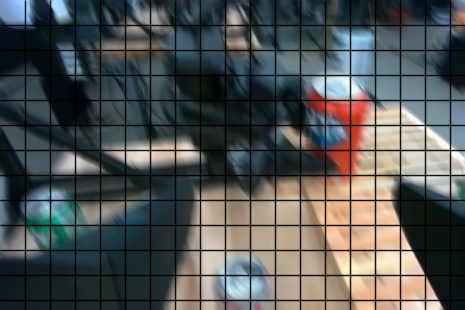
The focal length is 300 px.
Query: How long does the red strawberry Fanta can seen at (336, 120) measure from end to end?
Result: 12.9 centimetres
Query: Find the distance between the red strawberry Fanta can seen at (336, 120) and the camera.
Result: 30.8 centimetres
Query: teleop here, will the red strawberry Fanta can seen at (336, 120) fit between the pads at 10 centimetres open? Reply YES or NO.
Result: YES
